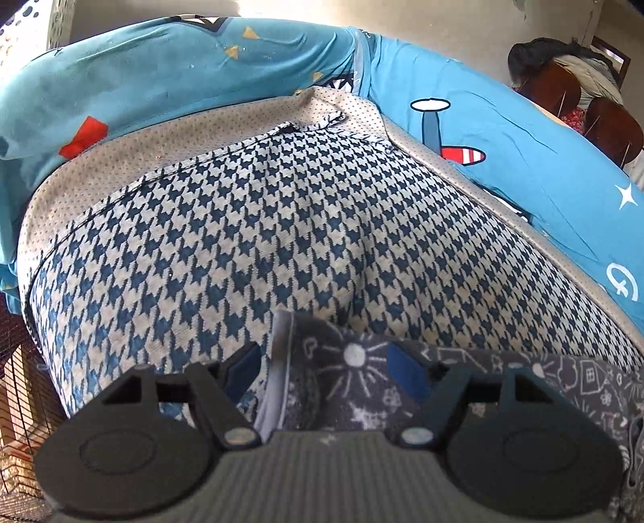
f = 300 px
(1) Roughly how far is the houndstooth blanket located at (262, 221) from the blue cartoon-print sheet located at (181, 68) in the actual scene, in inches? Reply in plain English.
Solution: Just about 8 inches.
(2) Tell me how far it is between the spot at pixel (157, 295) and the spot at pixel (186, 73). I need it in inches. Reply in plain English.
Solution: approx 10 inches
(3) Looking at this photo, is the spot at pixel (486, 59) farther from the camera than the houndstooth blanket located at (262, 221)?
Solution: Yes.
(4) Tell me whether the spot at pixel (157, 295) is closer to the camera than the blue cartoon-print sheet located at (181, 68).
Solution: Yes.
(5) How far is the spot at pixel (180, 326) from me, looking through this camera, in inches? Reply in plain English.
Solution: Roughly 7 inches.
